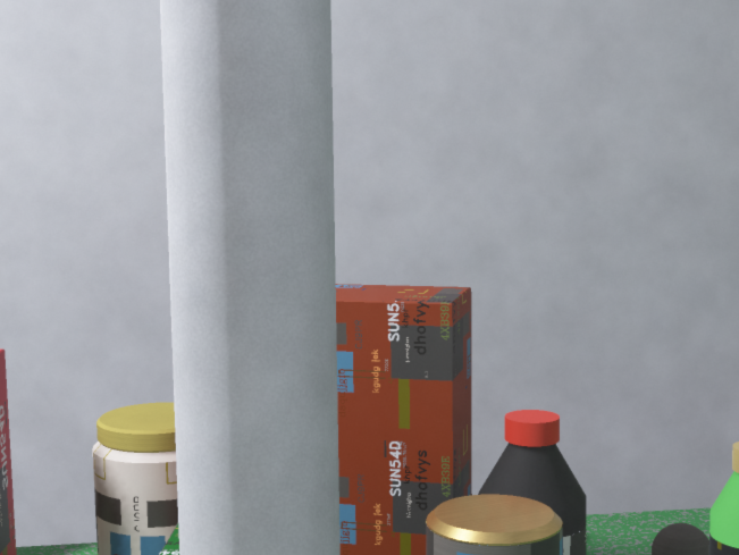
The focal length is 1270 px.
Prompt: How far is pixel (x=442, y=173) from where the picture was taken? Reply in plain English.
Response: Somewhere near 126.9 centimetres.

Prompt: Along the viewing direction, how far away is the ball at (x=681, y=553)? Reply in plain English.
Response: Roughly 83.1 centimetres from the viewpoint.

Prompt: depth check: pixel (x=235, y=186) beyond pixel (x=420, y=499)?
Response: no

Prompt: Please tell me the depth of pixel (x=65, y=376) as seen from the camera. Reply in plain English.
Response: Maybe 124.5 centimetres.

Prompt: How far is pixel (x=296, y=61) from where the picture was taken? Reply in plain English.
Response: Depth: 29.9 centimetres.

Prompt: Where along the depth axis is pixel (x=167, y=349), counting from the camera? Reply in plain English.
Response: Roughly 125.5 centimetres from the viewpoint.

